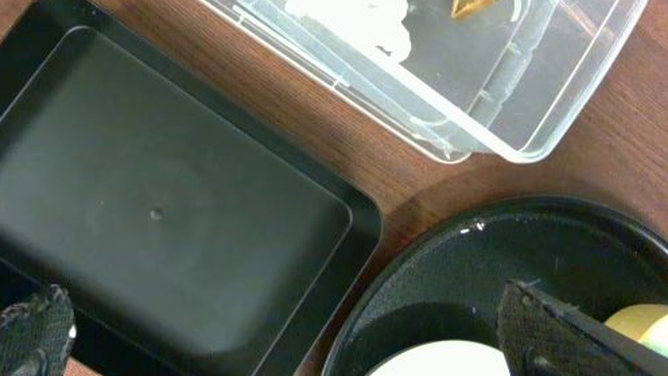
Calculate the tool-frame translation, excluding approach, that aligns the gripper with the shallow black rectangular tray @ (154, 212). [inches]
To line the gripper up with the shallow black rectangular tray @ (154, 212) in its own frame, it should move 4 in left and 4 in down.
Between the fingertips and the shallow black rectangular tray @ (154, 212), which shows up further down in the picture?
The fingertips are further down in the picture.
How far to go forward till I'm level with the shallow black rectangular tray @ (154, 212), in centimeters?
19 cm from the fingertips.
